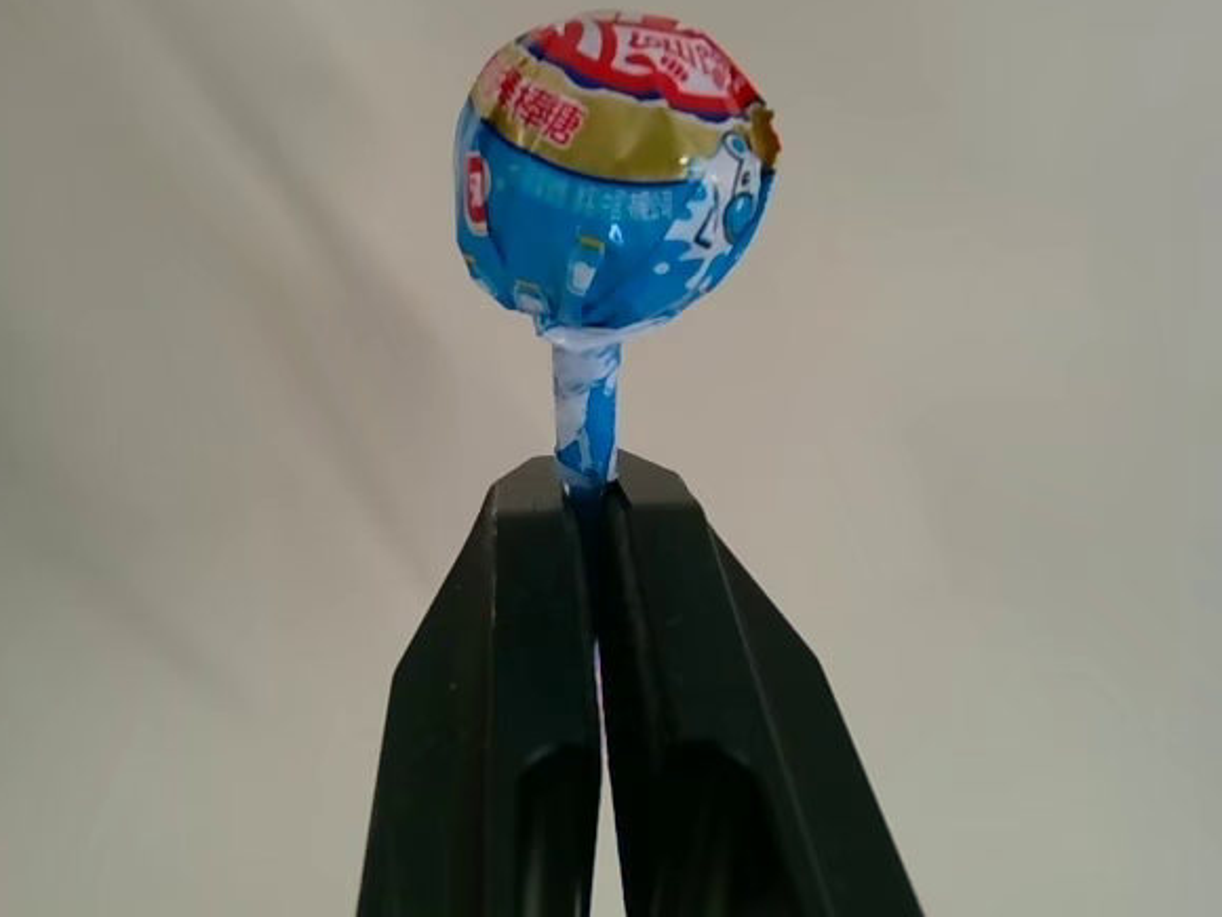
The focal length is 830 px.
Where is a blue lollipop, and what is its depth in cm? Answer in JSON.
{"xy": [609, 169], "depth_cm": 7.4}
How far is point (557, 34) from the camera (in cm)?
7.8
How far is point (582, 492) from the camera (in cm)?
8.6
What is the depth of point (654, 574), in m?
0.072
